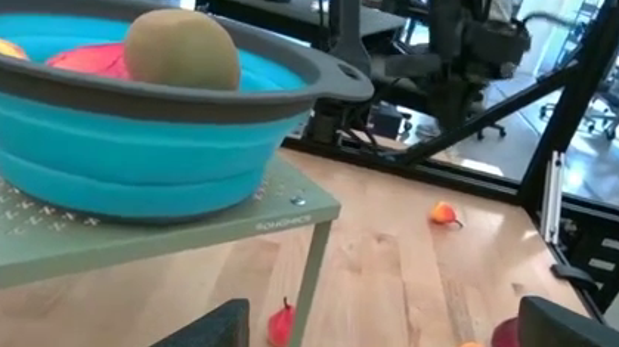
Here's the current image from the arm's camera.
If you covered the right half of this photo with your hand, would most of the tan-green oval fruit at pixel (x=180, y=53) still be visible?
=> Yes.
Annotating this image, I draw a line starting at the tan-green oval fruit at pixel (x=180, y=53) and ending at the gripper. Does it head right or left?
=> Right.
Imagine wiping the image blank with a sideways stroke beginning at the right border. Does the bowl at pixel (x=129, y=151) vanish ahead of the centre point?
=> No.
